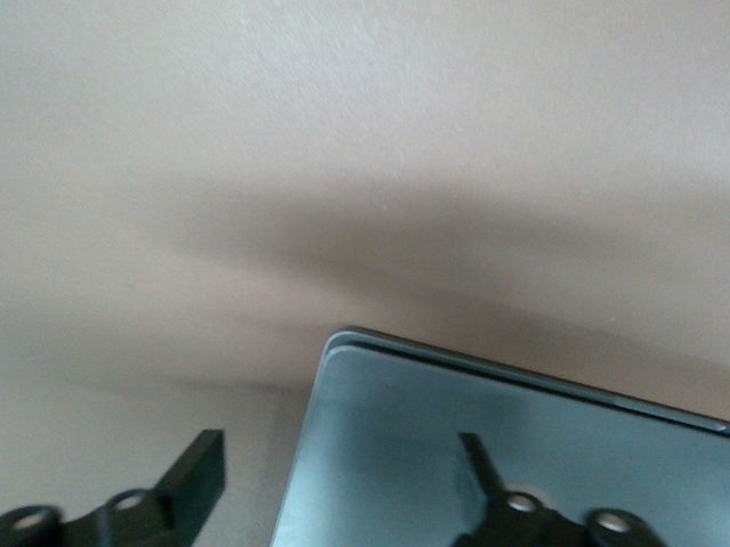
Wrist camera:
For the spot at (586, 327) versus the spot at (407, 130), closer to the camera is the spot at (407, 130).
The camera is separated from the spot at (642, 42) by 15.3 centimetres.
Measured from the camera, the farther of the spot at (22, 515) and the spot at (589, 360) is the spot at (589, 360).
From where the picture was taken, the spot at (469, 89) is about 15.7 centimetres away.
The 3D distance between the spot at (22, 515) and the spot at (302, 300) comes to 10.7 centimetres.
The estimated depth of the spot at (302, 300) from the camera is 18.1 centimetres.
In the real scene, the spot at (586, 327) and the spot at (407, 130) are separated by 11.1 centimetres, point to point.
